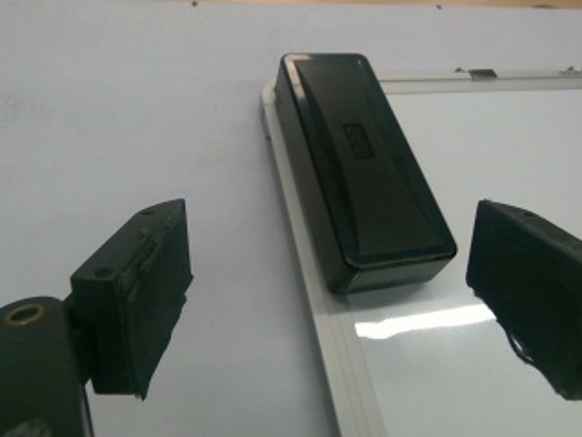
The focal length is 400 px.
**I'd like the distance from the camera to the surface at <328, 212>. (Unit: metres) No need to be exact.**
0.16

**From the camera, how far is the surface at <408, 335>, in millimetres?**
170

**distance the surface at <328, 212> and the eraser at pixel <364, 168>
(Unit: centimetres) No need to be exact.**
3

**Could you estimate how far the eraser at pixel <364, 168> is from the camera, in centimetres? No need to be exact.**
17

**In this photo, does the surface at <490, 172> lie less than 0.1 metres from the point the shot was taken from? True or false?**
false

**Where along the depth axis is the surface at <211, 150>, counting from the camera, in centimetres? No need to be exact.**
22

